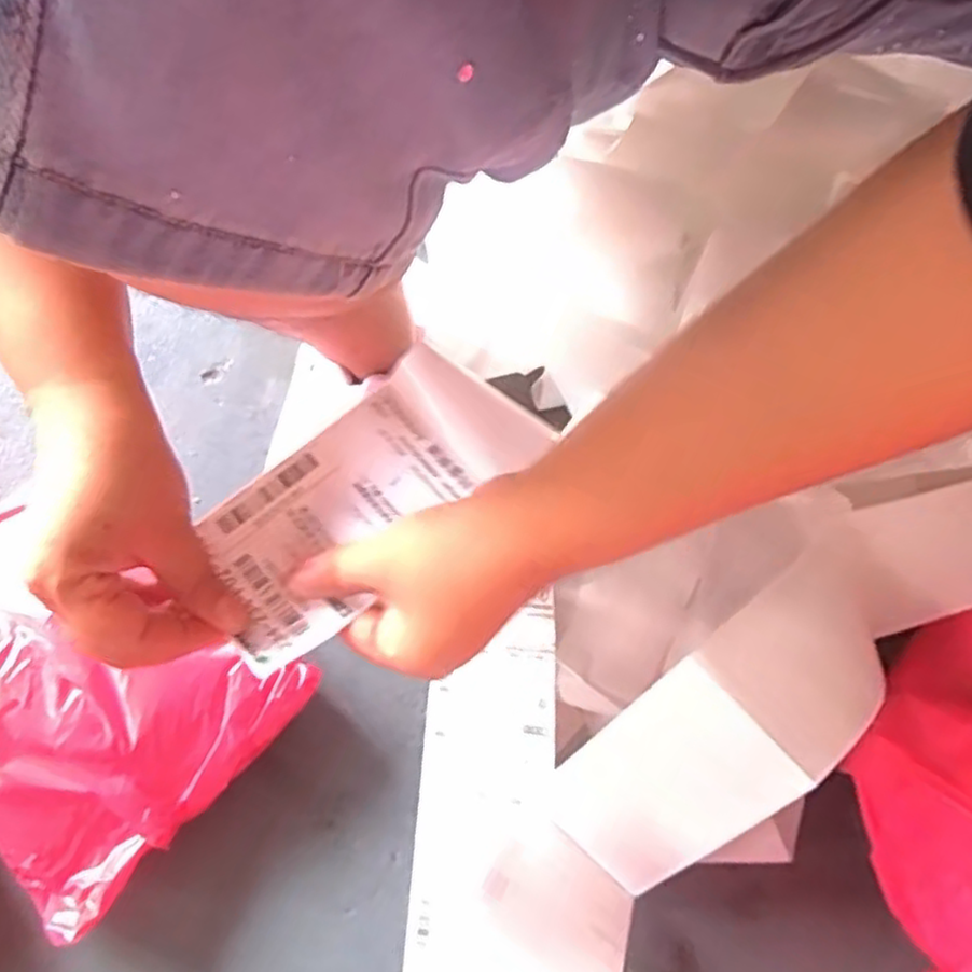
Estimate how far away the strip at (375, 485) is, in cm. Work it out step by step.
Edge pixels: (240, 654), (535, 414)
Physical size ≈ 16.6 cm
Size in the image = √((535 − 240)² + (654 − 414)²) = 380 px
Focal length ≈ 780 px
Distance = focal length × physical size / size in the image = 780 × 16.6 / 380 = 34.1 cm
